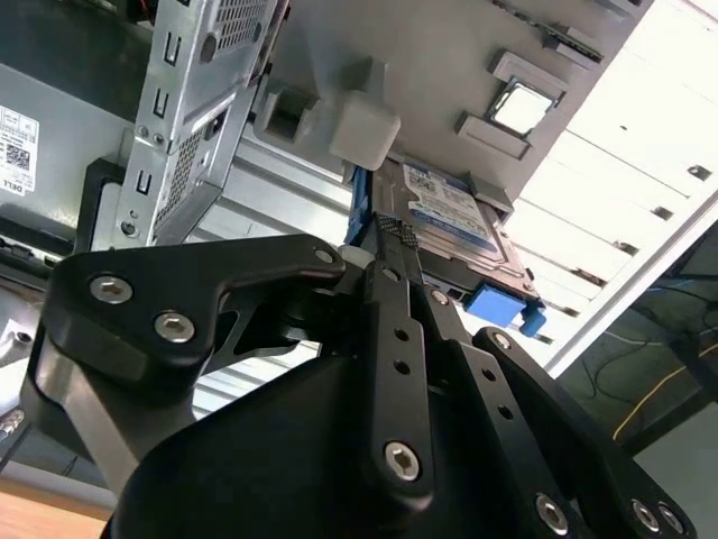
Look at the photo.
1. Is the surface at 537,274 in excess of 0.24 meters from the lens? Write 1 for yes and 0 for no.
1
2. How far does the camera sit from the surface at 101,216 (metres)?
Looks like 0.208 meters.
3. how far apart the surface at 544,298 and the surface at 629,421
(Unit: metres)
About 1.627 meters apart.
4. Tell me how far into the scene the surface at 544,298 sits, measured from the camera. (Unit: metres)
Roughly 0.431 meters from the viewpoint.
5. In this image, is the surface at 323,194 over 0.2 meters away from the camera? Write 1 for yes and 0 for no.
1
